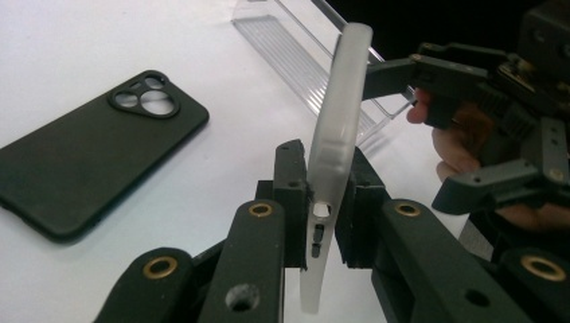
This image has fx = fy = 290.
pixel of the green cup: Green cup not found
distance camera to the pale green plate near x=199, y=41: Not found
pixel of the black case: x=88, y=168
